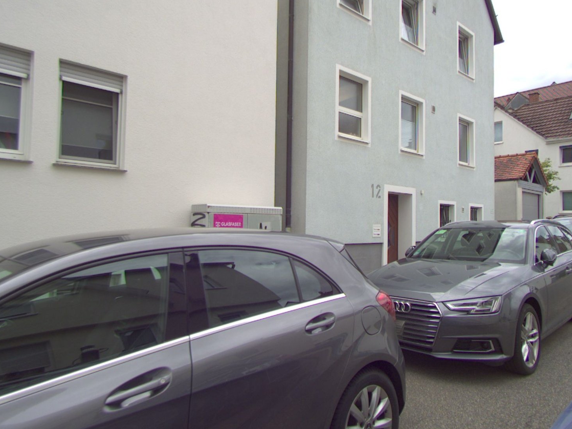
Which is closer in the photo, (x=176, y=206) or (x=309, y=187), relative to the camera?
(x=176, y=206)

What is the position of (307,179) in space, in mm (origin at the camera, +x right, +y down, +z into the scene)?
(418, -653, 7593)

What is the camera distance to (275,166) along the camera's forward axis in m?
7.06

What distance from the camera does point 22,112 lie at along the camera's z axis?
4614mm

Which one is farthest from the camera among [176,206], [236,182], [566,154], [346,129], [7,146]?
[566,154]

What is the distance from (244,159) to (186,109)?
1.29m

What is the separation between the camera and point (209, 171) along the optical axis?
6166mm

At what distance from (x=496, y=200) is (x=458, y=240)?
36.4 feet

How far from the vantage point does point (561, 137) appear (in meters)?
22.4

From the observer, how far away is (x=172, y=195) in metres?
5.75

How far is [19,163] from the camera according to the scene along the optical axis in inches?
176

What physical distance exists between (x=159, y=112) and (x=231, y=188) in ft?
5.30

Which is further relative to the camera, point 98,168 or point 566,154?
point 566,154

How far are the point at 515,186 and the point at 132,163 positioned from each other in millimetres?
14675

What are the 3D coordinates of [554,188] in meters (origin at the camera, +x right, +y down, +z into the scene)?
(13.92, -1.30, 20.56)

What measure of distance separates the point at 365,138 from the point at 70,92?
233 inches

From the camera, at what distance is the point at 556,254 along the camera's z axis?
4398mm

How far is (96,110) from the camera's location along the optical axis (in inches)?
204

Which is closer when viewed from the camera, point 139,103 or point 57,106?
point 57,106

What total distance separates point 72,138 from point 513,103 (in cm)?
3129

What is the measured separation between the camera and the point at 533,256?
440cm

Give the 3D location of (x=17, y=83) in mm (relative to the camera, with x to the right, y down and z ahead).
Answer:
(-3317, -1560, 4681)

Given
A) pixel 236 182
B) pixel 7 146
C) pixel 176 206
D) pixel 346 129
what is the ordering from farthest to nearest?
pixel 346 129
pixel 236 182
pixel 176 206
pixel 7 146
